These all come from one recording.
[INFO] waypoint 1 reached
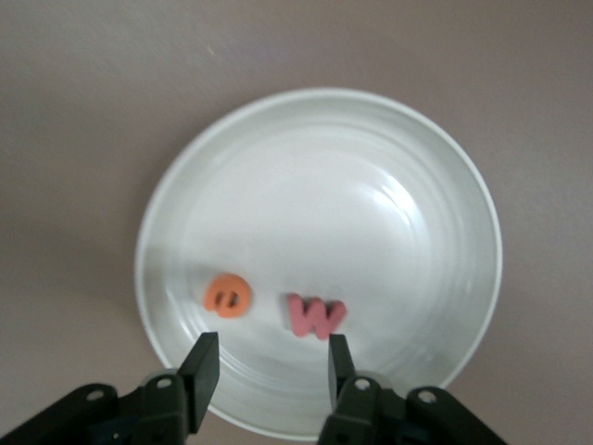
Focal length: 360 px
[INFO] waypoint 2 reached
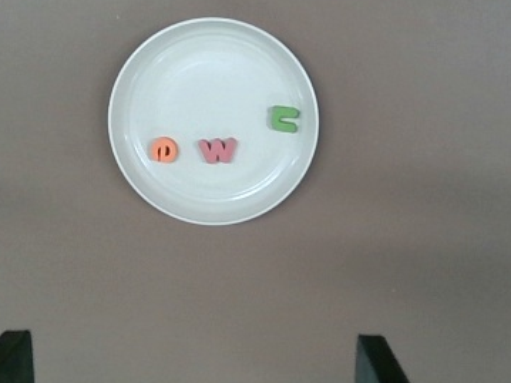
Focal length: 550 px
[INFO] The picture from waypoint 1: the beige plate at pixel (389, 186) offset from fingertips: 6 cm to the right / 8 cm up / 5 cm forward
